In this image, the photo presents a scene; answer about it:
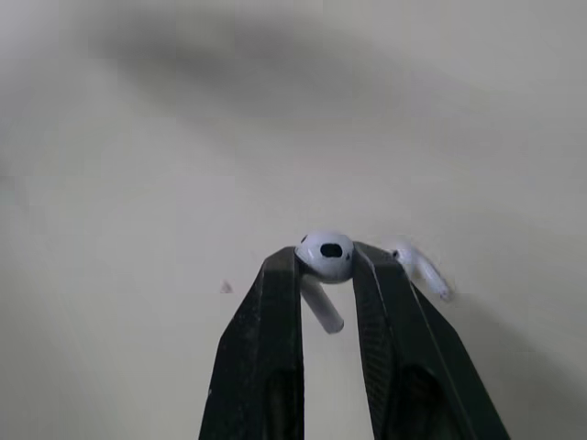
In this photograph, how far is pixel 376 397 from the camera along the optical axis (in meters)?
0.070

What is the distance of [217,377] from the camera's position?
0.061 m

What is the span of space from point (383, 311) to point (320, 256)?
27 mm

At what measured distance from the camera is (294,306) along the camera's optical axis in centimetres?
7.0

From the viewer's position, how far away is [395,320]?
66 millimetres

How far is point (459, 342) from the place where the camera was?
2.52 inches

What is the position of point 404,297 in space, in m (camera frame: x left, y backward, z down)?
(-0.022, -0.071, 0.015)

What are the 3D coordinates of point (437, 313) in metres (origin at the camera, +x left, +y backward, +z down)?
(-0.027, -0.068, 0.018)

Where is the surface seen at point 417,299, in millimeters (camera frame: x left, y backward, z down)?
(-24, -71, 16)

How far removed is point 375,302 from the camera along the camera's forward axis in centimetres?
7.3

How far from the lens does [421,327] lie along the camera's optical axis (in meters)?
0.065

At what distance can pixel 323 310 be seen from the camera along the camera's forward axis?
0.107 m

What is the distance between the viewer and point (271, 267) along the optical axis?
8.0cm
